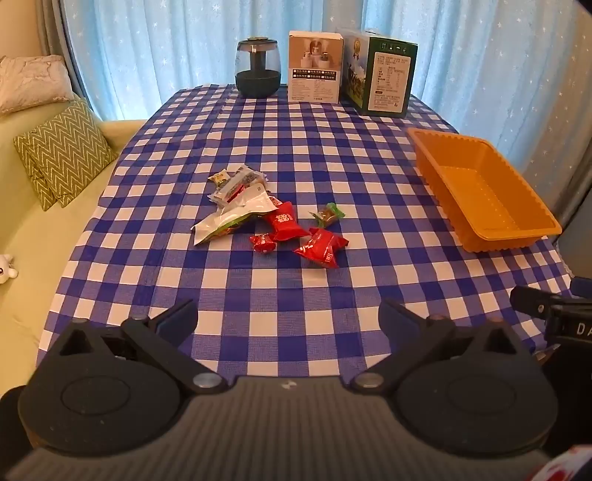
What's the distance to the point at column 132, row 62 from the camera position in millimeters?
Around 939 mm
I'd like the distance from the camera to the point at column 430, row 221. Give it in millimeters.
Around 377 mm
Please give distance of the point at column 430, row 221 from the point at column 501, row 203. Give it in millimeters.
Around 200 mm
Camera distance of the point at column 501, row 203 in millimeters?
Around 409 mm
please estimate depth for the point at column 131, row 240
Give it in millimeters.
Around 339 mm
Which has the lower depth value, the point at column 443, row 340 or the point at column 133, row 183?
The point at column 443, row 340
